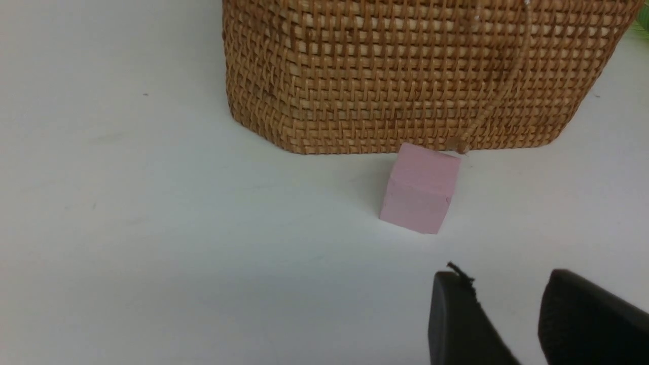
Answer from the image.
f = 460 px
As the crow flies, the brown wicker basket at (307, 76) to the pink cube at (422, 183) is three inches.
